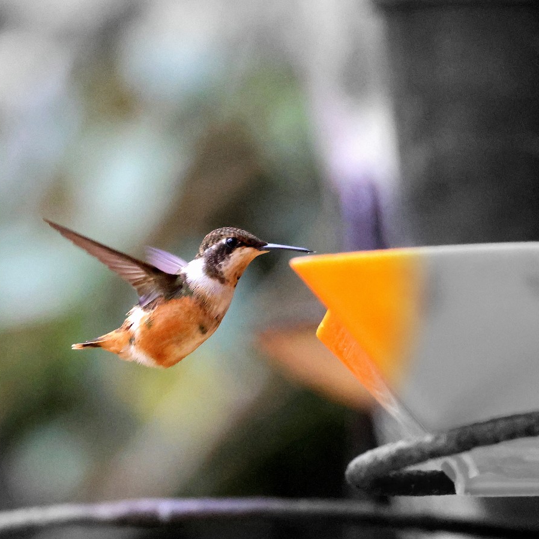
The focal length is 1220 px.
width of the hovering hummingbird at (174, 295), in millimetres? Just the number. 29
How far away from the viewer does the hovering hummingbird at (174, 295) sit, in millimetres? Just the number. 347
I'd like the real length of the hovering hummingbird at (174, 295), please. In millimetres, please. Just the number. 69
